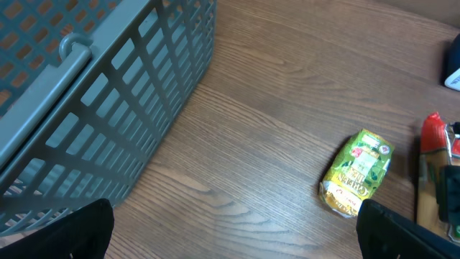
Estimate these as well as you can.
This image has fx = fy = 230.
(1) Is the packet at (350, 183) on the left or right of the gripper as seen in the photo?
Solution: right
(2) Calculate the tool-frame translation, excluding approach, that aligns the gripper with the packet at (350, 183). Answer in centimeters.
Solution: right 17.6 / down 14.9
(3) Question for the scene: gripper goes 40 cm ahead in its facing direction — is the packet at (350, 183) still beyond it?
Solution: no
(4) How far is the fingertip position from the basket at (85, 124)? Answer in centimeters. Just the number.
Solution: 14.4
